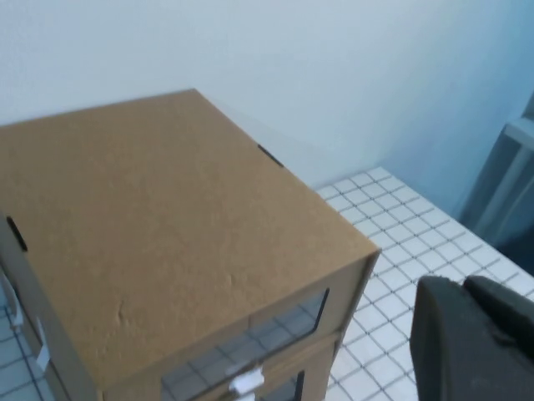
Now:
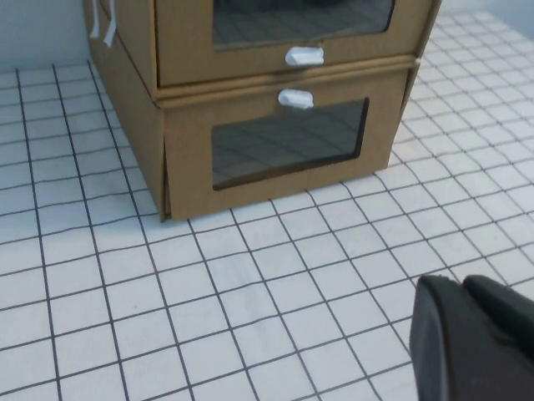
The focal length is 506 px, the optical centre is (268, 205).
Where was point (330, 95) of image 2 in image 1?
[271, 386]
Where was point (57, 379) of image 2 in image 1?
out of view
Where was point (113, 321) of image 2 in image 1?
out of view
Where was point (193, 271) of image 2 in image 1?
out of view
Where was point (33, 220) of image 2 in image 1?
out of view
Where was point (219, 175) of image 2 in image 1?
out of view
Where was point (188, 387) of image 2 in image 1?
out of view
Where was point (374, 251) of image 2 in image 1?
out of view
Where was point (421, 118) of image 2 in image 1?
hidden
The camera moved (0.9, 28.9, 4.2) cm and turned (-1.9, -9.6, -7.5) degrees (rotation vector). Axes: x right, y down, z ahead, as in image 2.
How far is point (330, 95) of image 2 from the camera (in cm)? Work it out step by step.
In image 1: (271, 386)
Lens distortion: small
Corrected for the turn = (271, 386) rotated by (1.9, 9.6, 7.5) degrees = (333, 374)
Disparity in y = 374 − 95 = 279 px
Pixels from centre = 374 − 205 = 169 px
Depth = (focal length × move down − pixels from centre × move ahead) / disparity = (506 × 28.9 − 169 × 4.2) / 279 = (14623.4 − 709.8) / 279 = 13913.6 / 279 = 49.9 cm
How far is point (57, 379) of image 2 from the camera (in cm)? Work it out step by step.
In image 1: out of view, so can't triangulate
Depth by eye ≈ 39.5 cm
